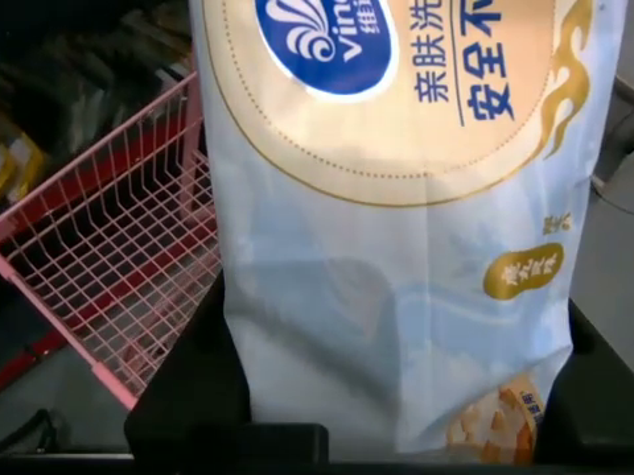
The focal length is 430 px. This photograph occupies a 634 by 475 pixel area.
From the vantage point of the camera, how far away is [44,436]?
1050mm

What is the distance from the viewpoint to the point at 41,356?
110.0cm

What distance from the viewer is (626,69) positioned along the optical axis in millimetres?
1976

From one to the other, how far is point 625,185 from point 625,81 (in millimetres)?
622

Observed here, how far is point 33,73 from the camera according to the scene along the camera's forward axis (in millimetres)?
843

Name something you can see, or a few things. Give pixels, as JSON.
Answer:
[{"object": "pale blue tissue pack", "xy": [408, 238]}]

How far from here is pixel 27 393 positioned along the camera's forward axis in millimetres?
1119

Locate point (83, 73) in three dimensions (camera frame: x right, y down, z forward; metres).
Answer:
(-0.448, -0.316, 0.864)

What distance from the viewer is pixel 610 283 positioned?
4.800 ft

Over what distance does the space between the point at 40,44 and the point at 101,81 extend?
0.138 meters

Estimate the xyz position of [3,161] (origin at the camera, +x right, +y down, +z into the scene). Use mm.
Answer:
(-524, -127, 759)

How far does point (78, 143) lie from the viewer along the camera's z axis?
2.674 ft

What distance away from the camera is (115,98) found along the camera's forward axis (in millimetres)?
855

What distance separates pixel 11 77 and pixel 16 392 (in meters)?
0.755

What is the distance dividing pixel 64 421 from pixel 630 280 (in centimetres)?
177.7
